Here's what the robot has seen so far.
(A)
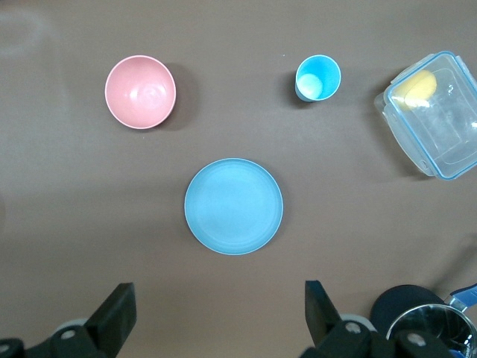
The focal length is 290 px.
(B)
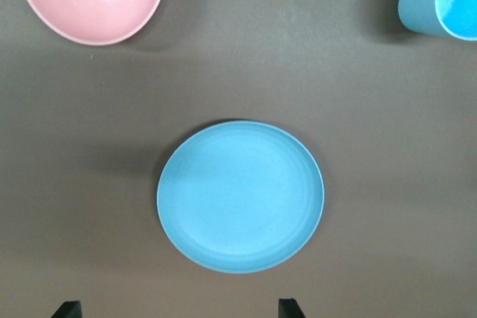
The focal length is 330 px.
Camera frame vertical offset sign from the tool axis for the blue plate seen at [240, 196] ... Up.
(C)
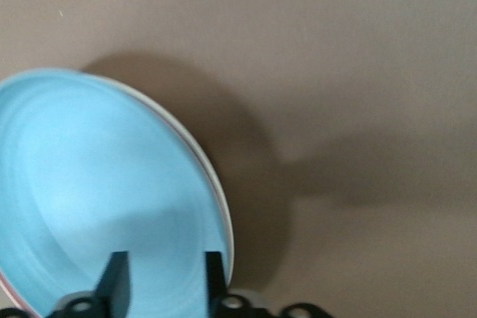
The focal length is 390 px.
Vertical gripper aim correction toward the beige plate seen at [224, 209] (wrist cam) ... Up.
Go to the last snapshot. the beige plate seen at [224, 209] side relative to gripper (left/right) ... Right.
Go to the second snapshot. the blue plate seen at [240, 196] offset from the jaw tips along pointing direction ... 25.1 centimeters.
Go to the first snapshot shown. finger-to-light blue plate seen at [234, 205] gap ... 43.2 centimeters.
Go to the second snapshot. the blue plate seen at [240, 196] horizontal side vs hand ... Right.
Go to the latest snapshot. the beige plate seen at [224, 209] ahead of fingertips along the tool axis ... 2.9 centimeters.
